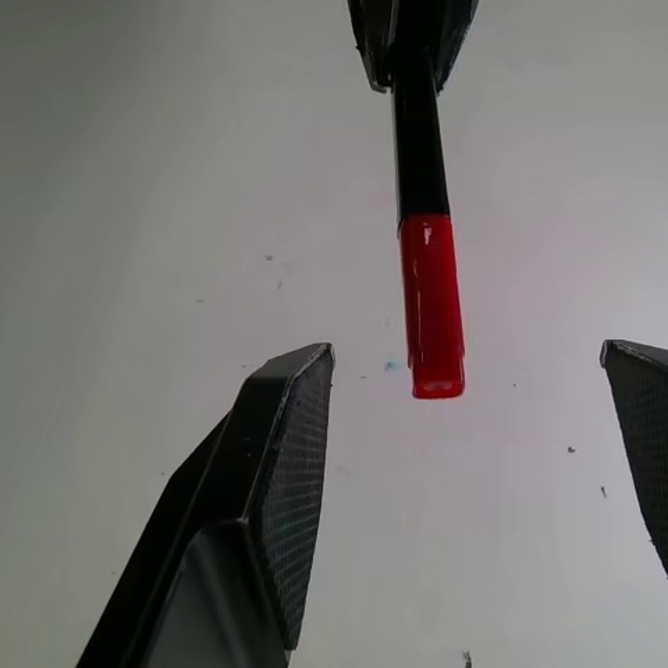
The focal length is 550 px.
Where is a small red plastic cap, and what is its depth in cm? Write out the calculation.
Position in the image: (433, 320)
Edges: (406, 308), (458, 304)
Span in the image = √((458 - 406)² + (308 - 304)²) = 52 px
Physical span ≈ 1.0 cm
Distance = focal length · physical span / span in the image = 550 · 1.0 / 52 = 10.6 cm
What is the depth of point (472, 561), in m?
0.199
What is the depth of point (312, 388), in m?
0.092
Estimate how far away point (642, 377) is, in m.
0.089
